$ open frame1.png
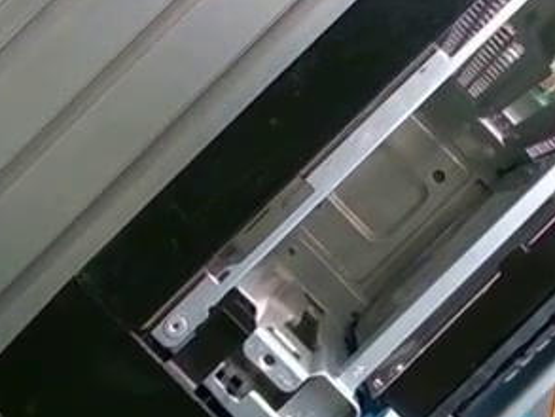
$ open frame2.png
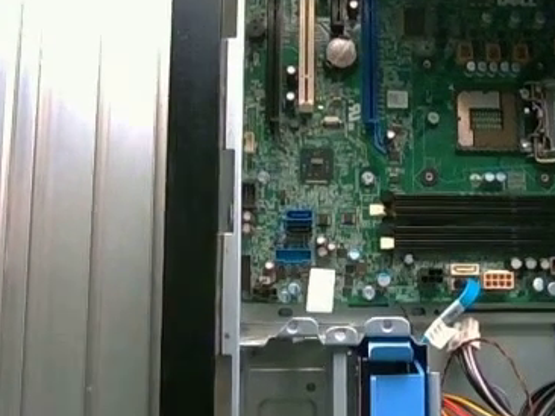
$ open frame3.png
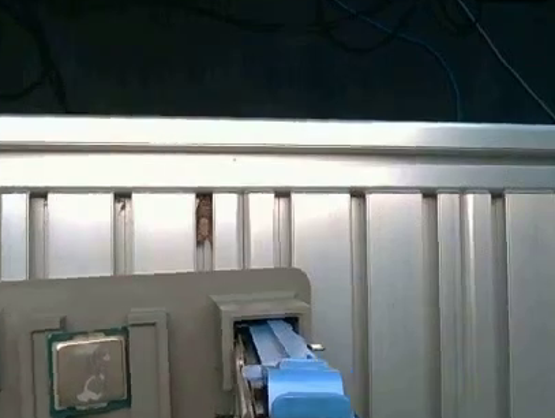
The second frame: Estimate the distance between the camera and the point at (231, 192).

Around 22.8 cm.

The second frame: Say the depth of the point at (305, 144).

Around 38.4 cm.

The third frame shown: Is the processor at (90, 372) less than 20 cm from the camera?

No.

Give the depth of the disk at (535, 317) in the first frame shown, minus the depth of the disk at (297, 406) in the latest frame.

6.6 cm.

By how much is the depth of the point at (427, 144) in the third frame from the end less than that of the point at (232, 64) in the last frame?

80.1 cm.

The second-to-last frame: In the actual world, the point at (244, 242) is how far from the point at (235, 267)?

Around 15.2 cm.

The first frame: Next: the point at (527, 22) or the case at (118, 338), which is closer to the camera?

The case at (118, 338).

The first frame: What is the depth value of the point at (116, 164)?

Around 35.2 cm.

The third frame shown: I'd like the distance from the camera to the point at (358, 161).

Around 28.8 cm.

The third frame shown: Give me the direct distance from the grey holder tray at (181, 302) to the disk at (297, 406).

Around 14.2 cm.

